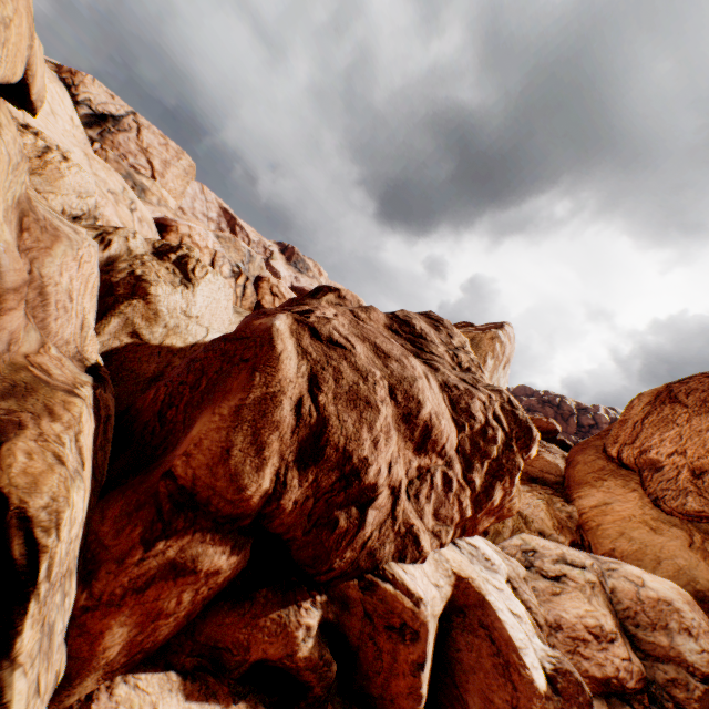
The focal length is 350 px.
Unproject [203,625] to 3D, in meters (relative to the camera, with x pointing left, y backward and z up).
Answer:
(4.00, -9.38, -7.16)

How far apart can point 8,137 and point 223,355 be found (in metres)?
7.09

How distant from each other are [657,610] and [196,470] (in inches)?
915

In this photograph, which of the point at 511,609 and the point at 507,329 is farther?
the point at 507,329

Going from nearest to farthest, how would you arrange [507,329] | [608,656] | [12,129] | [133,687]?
[133,687] < [12,129] < [608,656] < [507,329]

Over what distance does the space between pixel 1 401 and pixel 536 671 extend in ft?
46.6

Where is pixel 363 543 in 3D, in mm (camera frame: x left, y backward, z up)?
(-280, -10531, -5611)

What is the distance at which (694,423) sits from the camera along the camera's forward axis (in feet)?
75.9

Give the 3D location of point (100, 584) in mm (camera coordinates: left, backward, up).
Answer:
(5452, -7602, -4929)

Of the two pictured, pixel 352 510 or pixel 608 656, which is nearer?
pixel 352 510

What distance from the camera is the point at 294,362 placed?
36.3 ft

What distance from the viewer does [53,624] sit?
19.8 feet

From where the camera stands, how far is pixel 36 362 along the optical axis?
27.5ft

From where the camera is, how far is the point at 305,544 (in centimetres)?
1006

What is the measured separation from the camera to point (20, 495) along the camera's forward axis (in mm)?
5719

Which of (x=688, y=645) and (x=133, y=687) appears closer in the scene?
(x=133, y=687)

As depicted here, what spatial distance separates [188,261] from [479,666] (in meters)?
22.6

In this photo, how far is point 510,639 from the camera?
393 inches

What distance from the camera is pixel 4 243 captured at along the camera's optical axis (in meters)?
7.57

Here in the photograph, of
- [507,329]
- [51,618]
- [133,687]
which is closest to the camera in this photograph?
[51,618]

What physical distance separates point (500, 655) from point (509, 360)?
29108mm

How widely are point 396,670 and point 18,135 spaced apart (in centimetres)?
1642

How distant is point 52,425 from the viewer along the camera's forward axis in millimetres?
7125
